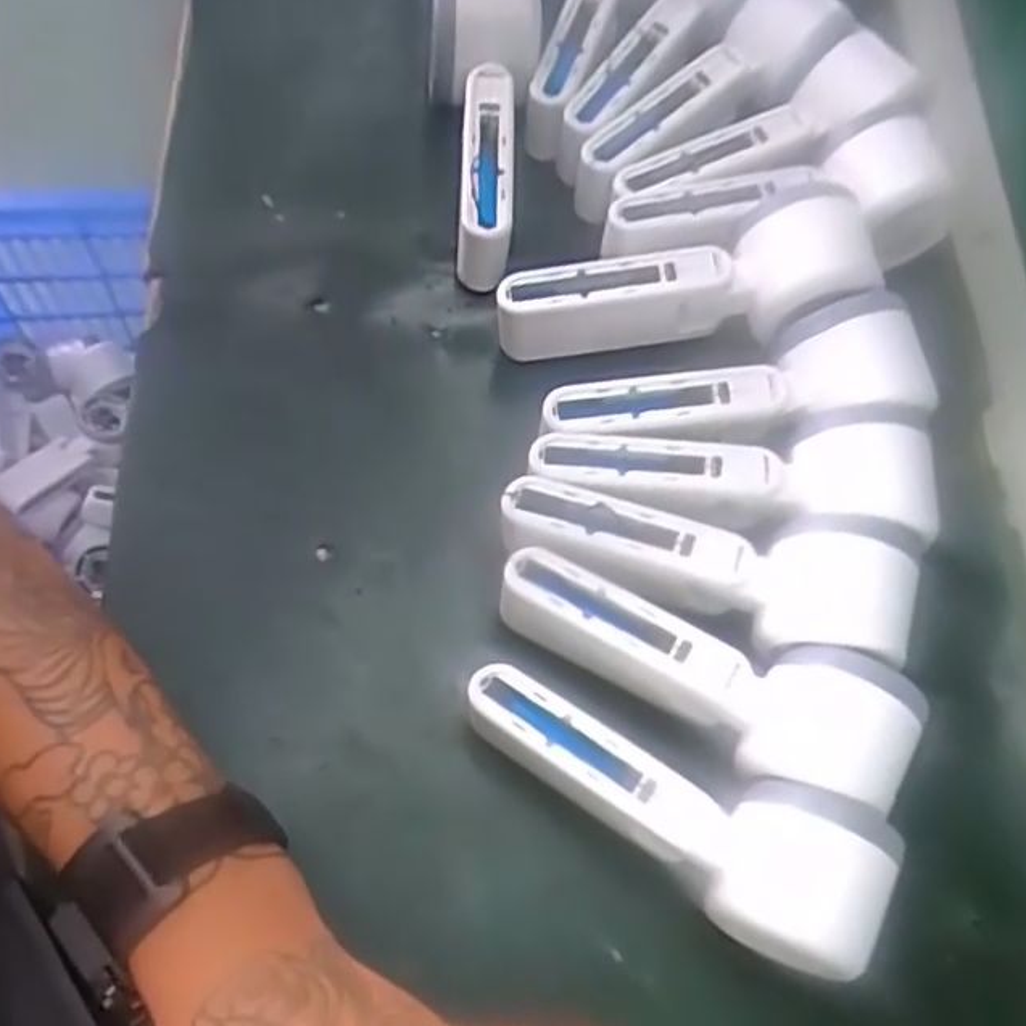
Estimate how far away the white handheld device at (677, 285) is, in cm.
41.9
